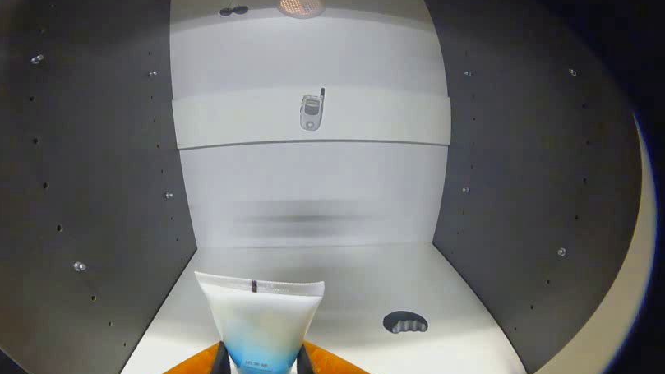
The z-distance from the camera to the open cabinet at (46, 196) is 86 mm.
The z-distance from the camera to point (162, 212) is 238 mm.
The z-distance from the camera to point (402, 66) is 303 mm.
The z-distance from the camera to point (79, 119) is 117 mm.
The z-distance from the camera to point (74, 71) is 102 mm.
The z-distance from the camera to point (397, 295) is 256 mm.
